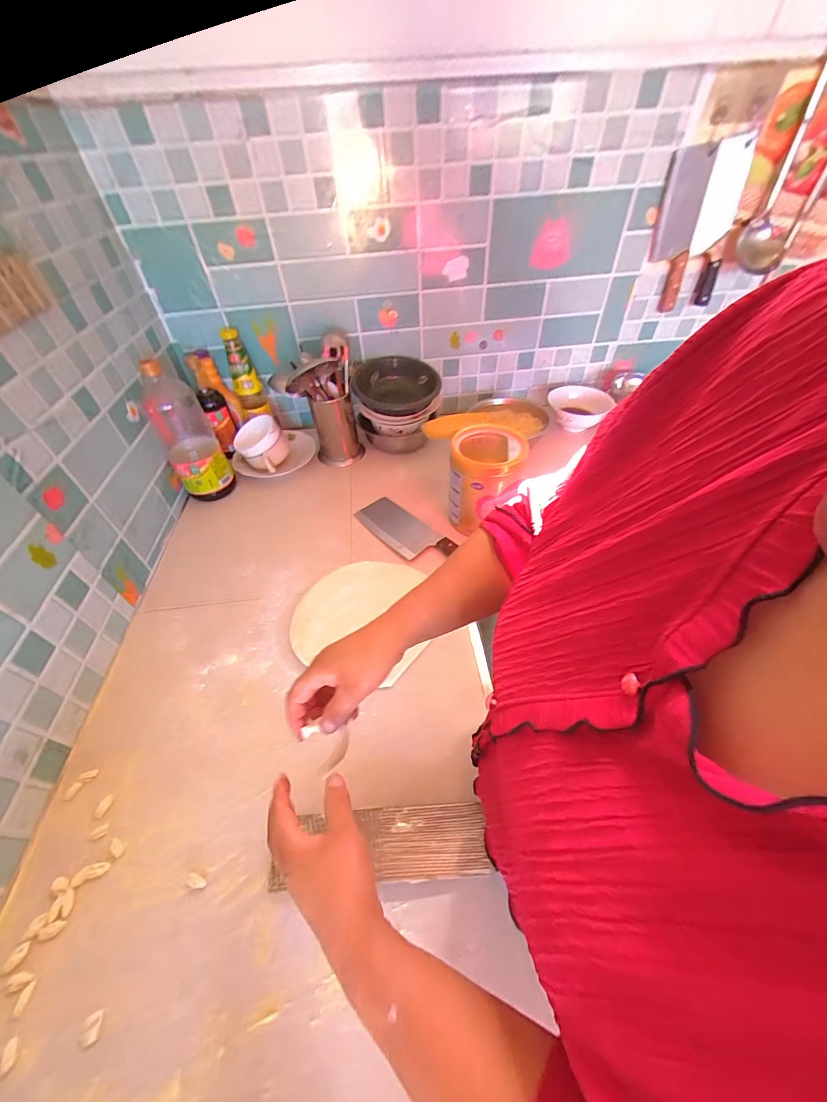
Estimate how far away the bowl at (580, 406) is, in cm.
92.5
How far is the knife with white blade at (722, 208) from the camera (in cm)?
74.0
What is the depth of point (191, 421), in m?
0.750
